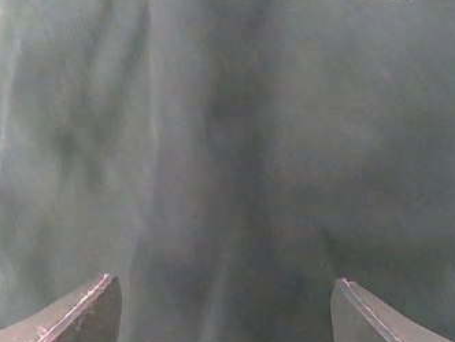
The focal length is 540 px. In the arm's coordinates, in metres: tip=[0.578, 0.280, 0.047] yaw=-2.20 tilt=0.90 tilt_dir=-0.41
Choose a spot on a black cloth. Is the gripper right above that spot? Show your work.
Black cloth: at (162, 109)
Where the gripper would land: (237, 284)
Offset right in the image ~ -0.024 m
Offset up in the image ~ 0.054 m
Image right, in the arm's axes = (cos(yaw), sin(yaw)) = (cos(-2.20), sin(-2.20)) = (-0.589, -0.808)
Image up, in the arm's axes = (-sin(yaw), cos(yaw)) = (0.808, -0.589)
Move = offset right * image right + offset up * image up = -0.024 * (-0.589, -0.808) + 0.054 * (0.808, -0.589) = (0.058, -0.012) m
Goal = tip + move = (0.578, 0.280) + (0.058, -0.012) = (0.636, 0.268) m
Length of the move = sqrt(0.058**2 + (-0.012)**2) = 0.059 m
Lined up (within 0.02 m)? 0.059 >= 0.02, so no
